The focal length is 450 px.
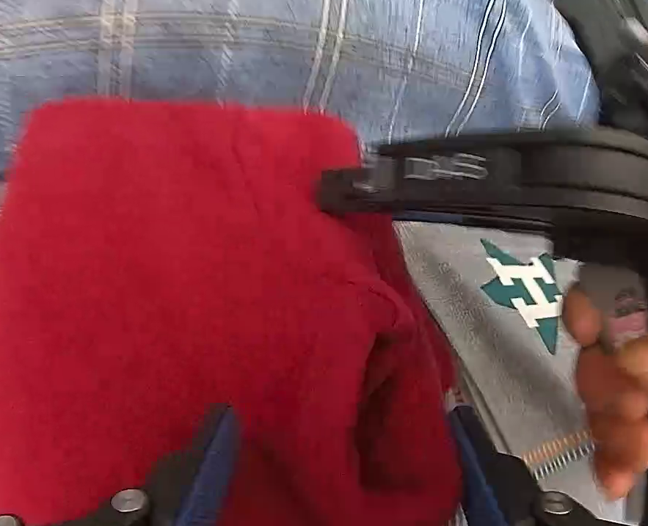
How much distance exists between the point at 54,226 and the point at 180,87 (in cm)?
17.5

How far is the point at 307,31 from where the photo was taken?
1.004ft

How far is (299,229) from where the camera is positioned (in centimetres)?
16.0

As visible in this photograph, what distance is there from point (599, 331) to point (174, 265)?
140mm

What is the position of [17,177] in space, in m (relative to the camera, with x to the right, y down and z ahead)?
(-0.136, -0.042, 0.166)

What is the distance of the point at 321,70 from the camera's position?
32.9cm

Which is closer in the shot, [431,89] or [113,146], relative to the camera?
[113,146]

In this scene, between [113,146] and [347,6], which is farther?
[347,6]

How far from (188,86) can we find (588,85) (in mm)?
468

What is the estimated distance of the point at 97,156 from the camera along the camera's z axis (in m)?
0.178

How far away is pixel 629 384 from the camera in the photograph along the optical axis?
108 mm

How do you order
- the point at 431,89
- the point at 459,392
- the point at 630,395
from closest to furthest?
the point at 630,395, the point at 459,392, the point at 431,89

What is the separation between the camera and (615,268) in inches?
4.49

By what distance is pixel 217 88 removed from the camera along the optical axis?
303mm

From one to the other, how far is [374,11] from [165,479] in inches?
13.72

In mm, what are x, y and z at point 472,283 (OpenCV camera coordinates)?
(95, 12, 277)

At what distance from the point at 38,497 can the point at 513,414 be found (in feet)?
0.727

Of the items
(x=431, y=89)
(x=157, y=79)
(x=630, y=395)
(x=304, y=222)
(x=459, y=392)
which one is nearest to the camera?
(x=630, y=395)

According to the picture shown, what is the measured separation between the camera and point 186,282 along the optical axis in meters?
0.147

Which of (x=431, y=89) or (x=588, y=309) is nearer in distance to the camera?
(x=588, y=309)

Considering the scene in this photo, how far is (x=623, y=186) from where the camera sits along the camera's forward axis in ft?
0.296

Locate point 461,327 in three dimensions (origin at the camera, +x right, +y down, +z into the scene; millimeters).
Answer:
(80, 36, 250)
